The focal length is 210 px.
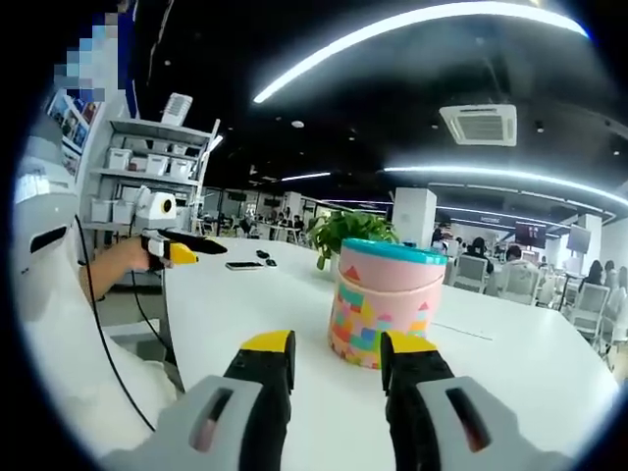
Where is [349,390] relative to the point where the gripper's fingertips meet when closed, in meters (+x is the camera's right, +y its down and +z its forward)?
(0.016, 0.157, 0.106)

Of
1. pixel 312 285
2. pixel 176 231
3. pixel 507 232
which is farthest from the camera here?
pixel 507 232

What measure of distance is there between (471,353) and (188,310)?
62.4 centimetres

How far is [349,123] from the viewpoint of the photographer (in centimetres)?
291.7

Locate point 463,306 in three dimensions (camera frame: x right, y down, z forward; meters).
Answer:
(0.518, 0.260, 0.650)

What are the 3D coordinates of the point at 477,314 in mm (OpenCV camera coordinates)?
(526, 268, 564)

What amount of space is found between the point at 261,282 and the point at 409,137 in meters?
3.266

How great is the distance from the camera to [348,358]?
30.8 centimetres

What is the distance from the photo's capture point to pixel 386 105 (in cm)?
225.3

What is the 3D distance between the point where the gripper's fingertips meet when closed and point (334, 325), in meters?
0.243

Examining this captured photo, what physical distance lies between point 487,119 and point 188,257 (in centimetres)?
274.2

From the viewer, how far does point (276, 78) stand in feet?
5.936

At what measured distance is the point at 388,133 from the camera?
9.786 feet

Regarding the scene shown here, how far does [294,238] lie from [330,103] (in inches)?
169.97

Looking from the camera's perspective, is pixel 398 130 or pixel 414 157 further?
pixel 414 157

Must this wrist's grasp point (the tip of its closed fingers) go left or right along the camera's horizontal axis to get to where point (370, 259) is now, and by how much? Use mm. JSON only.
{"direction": "right", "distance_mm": 47}

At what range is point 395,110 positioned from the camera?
230.0 cm

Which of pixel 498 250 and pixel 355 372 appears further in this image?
pixel 498 250

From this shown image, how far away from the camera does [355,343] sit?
11.93 inches

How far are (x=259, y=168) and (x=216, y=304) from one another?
5.979 m

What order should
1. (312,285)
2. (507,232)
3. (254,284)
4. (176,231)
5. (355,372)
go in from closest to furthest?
(355,372) → (176,231) → (254,284) → (312,285) → (507,232)

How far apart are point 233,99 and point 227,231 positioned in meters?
4.088

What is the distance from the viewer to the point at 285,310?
48.4cm

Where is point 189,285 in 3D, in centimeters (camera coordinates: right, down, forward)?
(-40.7, 13.1, 48.6)

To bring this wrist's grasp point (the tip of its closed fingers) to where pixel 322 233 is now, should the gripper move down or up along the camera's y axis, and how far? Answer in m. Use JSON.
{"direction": "up", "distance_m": 0.081}

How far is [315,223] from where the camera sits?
811mm
